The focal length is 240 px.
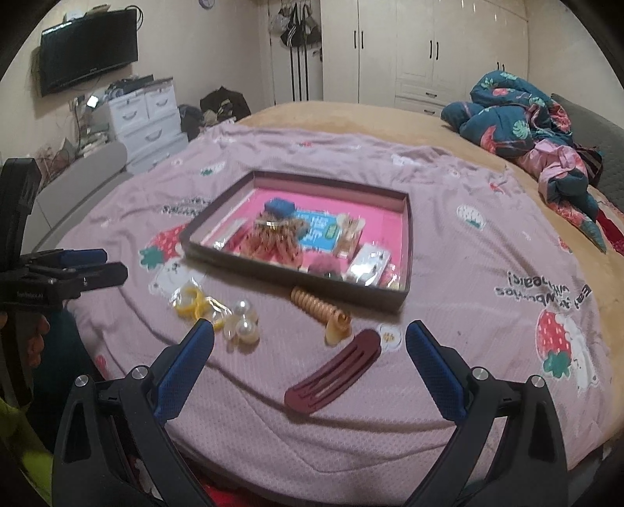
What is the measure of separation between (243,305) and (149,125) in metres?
1.538

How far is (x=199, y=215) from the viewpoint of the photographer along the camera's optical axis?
339 mm

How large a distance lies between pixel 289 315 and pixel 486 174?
674 millimetres

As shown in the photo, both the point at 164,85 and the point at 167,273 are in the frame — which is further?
the point at 164,85

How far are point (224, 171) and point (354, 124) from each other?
2.230 ft

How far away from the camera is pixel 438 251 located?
31.5cm

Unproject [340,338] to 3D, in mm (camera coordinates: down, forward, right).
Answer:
(82, 231, 31)

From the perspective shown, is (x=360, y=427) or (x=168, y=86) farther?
(x=168, y=86)

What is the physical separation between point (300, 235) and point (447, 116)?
1338 mm

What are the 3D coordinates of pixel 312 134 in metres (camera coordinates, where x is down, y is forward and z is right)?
(-0.389, 0.697, 0.008)

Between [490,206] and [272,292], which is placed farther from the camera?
[490,206]

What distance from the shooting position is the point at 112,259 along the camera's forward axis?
311 mm

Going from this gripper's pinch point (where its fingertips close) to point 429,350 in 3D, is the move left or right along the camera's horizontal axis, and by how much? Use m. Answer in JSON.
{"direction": "right", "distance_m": 0.048}

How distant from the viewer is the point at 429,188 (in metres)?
0.447

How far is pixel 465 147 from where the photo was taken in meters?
0.804

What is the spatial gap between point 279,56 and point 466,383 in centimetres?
366.5

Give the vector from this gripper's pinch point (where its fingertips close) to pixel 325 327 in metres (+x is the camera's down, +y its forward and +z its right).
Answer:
(0.037, 0.112, 0.015)

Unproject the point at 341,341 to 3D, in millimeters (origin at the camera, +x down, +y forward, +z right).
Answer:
(86, 230, 32)

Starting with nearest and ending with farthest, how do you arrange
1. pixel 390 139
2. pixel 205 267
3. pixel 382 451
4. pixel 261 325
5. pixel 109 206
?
pixel 382 451
pixel 261 325
pixel 205 267
pixel 109 206
pixel 390 139

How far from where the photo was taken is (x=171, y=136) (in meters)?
1.278

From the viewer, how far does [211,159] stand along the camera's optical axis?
0.586 m

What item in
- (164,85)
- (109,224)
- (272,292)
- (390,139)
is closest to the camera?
(272,292)

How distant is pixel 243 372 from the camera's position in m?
0.204

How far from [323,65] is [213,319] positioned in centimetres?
278.9

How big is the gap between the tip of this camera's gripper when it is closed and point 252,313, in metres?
0.123

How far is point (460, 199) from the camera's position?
414 mm

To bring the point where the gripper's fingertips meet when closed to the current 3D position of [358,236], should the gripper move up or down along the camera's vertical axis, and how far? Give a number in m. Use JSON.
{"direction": "up", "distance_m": 0.064}
